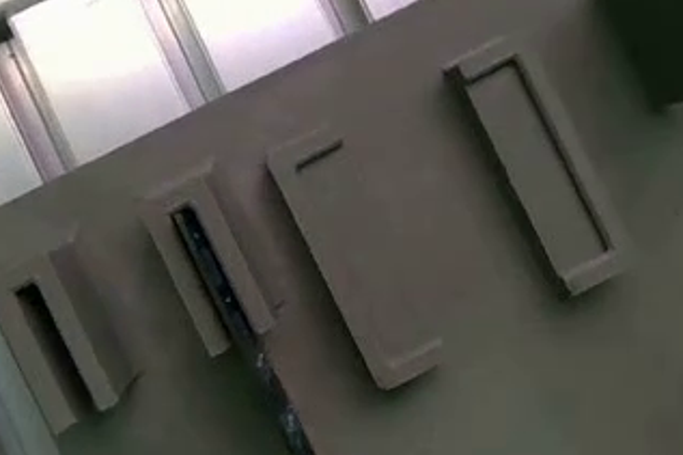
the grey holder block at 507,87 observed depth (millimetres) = 192
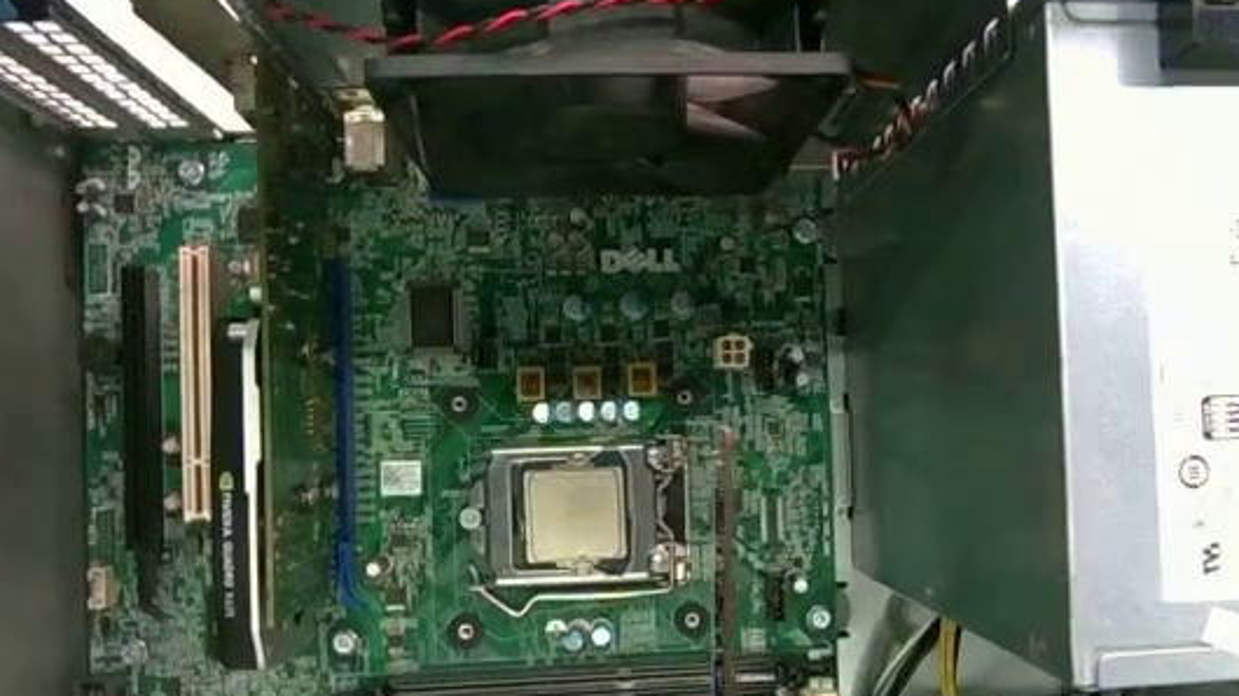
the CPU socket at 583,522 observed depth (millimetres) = 304
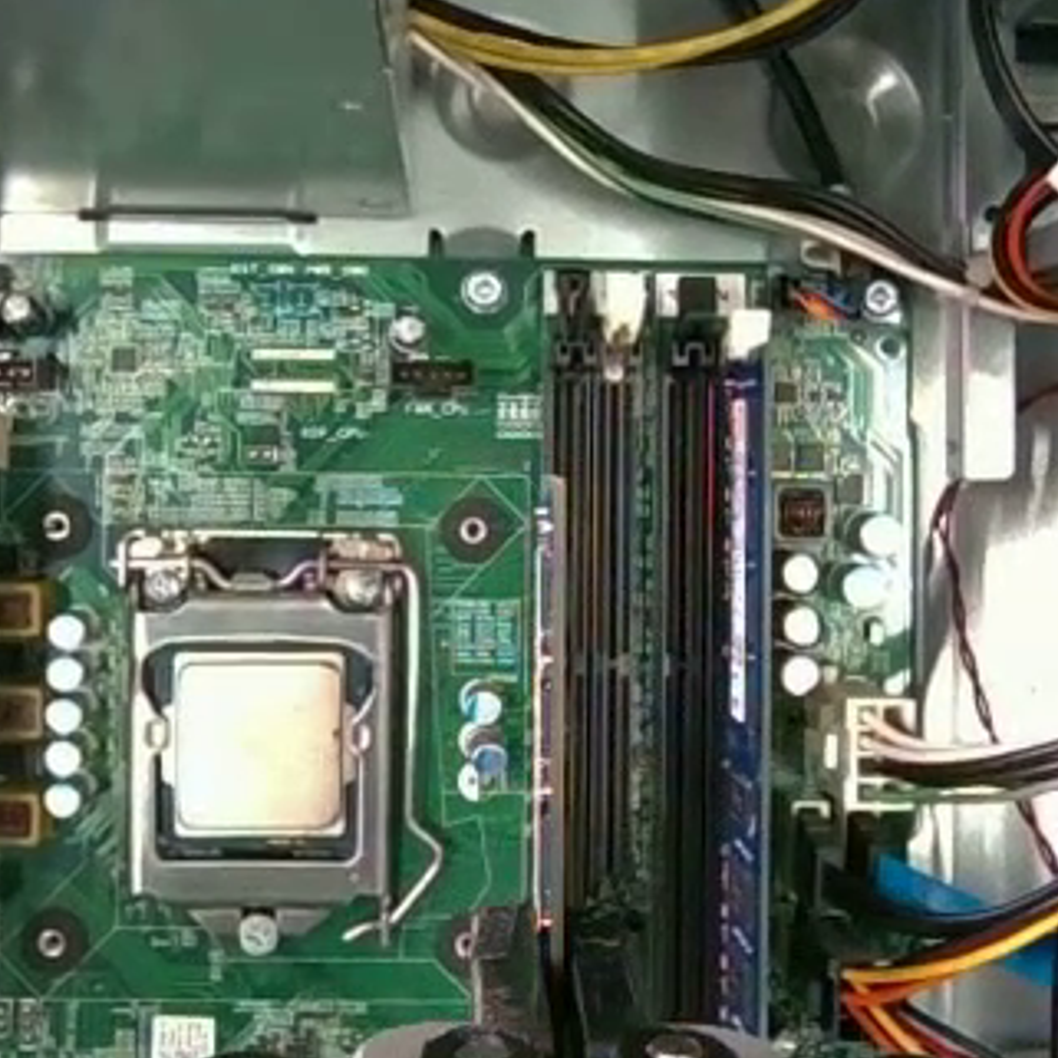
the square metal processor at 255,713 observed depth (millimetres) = 231
